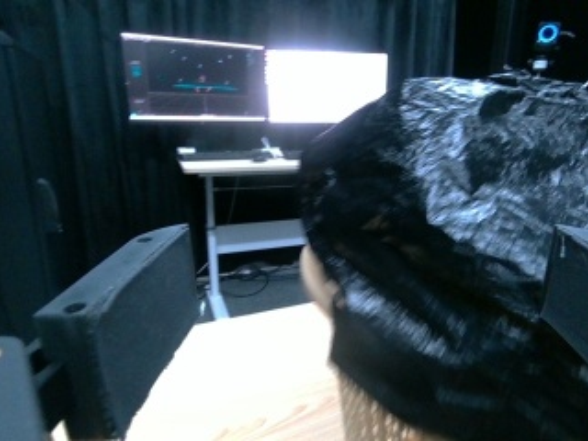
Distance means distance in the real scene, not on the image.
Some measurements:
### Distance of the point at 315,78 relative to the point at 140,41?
~0.77 m

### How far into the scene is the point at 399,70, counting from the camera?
~2.31 m

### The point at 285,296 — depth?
~2.04 m

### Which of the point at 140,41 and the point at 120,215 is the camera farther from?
The point at 120,215

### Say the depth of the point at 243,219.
~2.14 m

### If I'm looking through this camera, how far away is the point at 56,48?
~1.80 m

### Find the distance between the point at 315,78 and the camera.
~1.94 m

